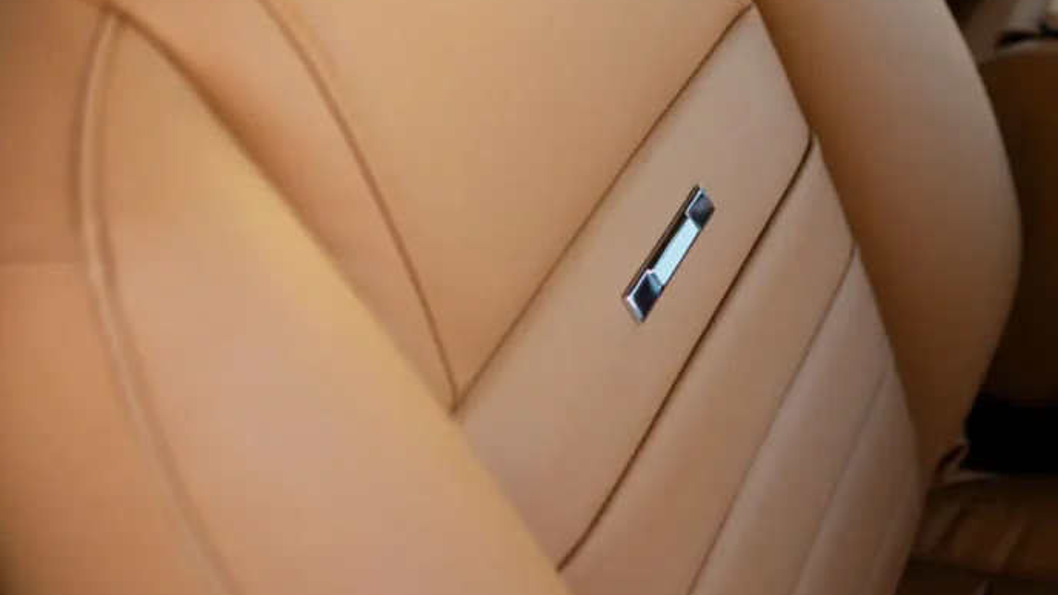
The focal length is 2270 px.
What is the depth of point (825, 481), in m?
1.200
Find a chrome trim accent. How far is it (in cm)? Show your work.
Position in the image: (668, 254)
Edge pixels: (631, 315), (706, 191)
Span in the image = √((706 - 631)² + (315 - 191)²) = 145 px
True span ≈ 7.0 cm
Depth = focal length · true span / span in the image = 2270 · 7.0 / 145 = 109.6 cm
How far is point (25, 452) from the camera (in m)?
0.838
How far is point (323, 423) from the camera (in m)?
0.883
